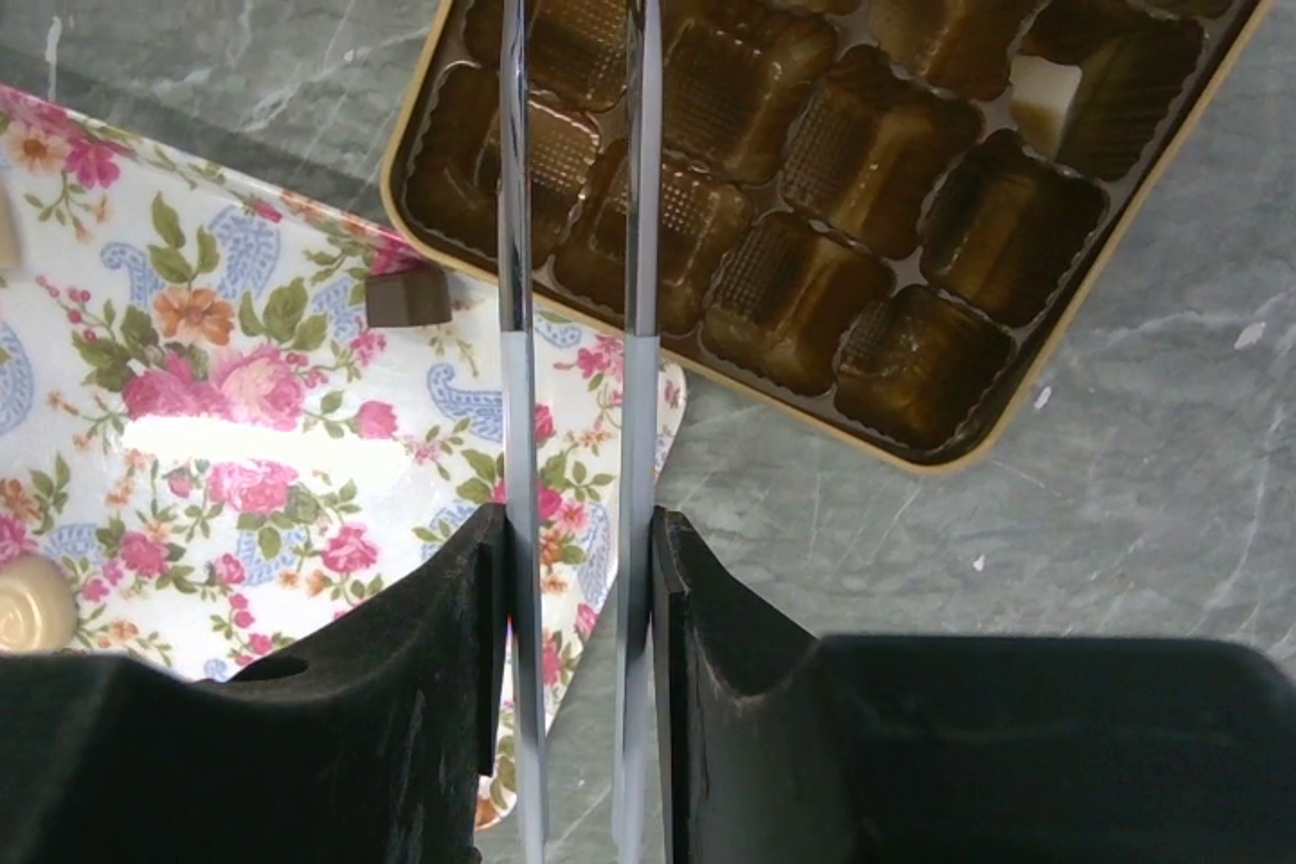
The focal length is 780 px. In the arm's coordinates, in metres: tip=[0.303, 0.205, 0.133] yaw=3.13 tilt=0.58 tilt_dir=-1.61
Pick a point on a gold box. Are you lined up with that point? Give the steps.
Gold box: at (904, 351)
Spot straight below the gripper: (597, 380)
Error right in the picture ~ 0.101 m
Error up in the picture ~ 0.011 m
Picture right, in the arm's axes = (cos(yaw), sin(yaw)) = (cos(3.13), sin(3.13)) = (-1.000, 0.012)
Picture up, in the arm's axes = (-sin(yaw), cos(yaw)) = (-0.012, -1.000)
Move = error right * picture right + error up * picture up = 0.101 * (-1.000, 0.012) + 0.011 * (-0.012, -1.000) = (-0.101, -0.010) m
New position = tip + move = (0.303, 0.205) + (-0.101, -0.010) = (0.202, 0.195) m
Length of the move = sqrt((-0.101)**2 + (-0.010)**2) = 0.101 m
Lined up (within 0.02 m)? 0.101 >= 0.02, so no
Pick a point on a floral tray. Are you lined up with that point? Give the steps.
Floral tray: at (202, 432)
Spot straight below the gripper: (597, 380)
Error right in the picture ~ -0.134 m
Error up in the picture ~ -0.016 m
Picture right, in the arm's axes = (cos(yaw), sin(yaw)) = (cos(3.13), sin(3.13)) = (-1.000, 0.012)
Picture up, in the arm's axes = (-sin(yaw), cos(yaw)) = (-0.012, -1.000)
Move = error right * picture right + error up * picture up = -0.134 * (-1.000, 0.012) + (-0.016) * (-0.012, -1.000) = (0.134, 0.014) m
New position = tip + move = (0.303, 0.205) + (0.134, 0.014) = (0.437, 0.219) m
Length of the move = sqrt(0.134**2 + 0.014**2) = 0.135 m
Lined up (within 0.02 m)? 0.135 >= 0.02, so no
